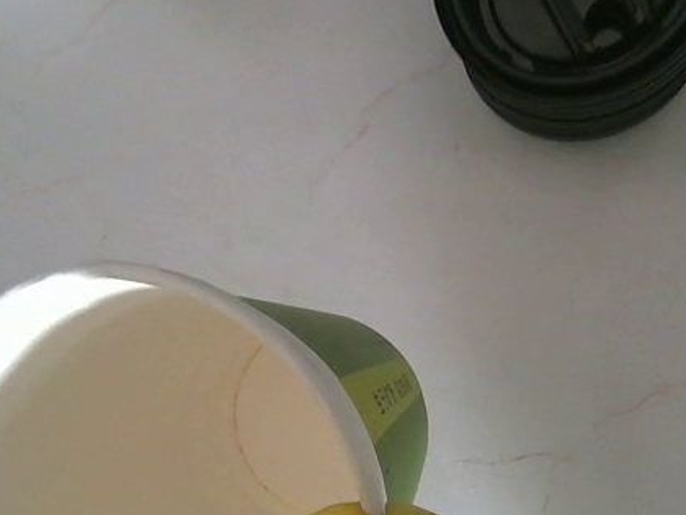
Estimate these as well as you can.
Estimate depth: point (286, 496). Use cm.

About 17.0 cm.

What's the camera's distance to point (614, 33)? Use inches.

About 8.0 in.

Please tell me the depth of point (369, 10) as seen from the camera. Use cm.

About 29.8 cm.

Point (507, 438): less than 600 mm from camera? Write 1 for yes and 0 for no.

1

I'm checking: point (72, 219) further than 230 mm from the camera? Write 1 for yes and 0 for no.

1

